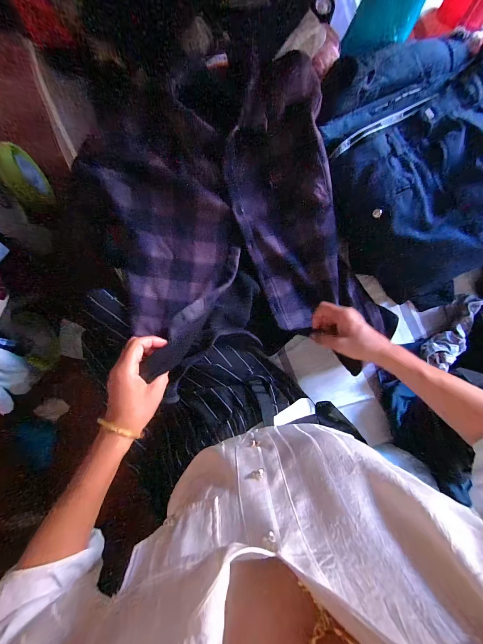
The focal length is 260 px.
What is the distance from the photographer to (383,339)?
1.316ft

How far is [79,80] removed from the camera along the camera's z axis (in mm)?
479

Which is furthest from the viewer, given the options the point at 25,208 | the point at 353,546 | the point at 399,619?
the point at 25,208

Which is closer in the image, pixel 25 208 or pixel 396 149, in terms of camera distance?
pixel 396 149

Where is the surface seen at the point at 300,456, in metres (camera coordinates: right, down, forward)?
(0.057, 0.129, 0.245)

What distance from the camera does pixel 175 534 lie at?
227mm

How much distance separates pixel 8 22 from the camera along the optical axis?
1.027m

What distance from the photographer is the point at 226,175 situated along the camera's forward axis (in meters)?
0.479

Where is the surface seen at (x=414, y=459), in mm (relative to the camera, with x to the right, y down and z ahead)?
(361, 287, 535)

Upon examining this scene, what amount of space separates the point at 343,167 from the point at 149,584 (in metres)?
0.634

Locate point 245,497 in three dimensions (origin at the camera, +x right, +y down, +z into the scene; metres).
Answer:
(0.003, 0.155, 0.225)

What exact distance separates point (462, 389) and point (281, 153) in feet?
1.575

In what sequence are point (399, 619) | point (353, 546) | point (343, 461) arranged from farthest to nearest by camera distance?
point (343, 461), point (353, 546), point (399, 619)

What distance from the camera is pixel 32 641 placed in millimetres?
223

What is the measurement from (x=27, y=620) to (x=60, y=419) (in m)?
0.945

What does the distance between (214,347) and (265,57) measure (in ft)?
1.694

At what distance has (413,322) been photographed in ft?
1.895

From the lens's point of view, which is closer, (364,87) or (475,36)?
(364,87)

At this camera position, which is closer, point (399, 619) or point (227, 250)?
point (399, 619)

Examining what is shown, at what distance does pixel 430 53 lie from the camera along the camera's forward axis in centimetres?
46.3

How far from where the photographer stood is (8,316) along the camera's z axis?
27.55 inches

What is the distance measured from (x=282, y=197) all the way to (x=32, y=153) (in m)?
1.628

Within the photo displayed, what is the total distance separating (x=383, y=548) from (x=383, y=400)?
0.438 meters
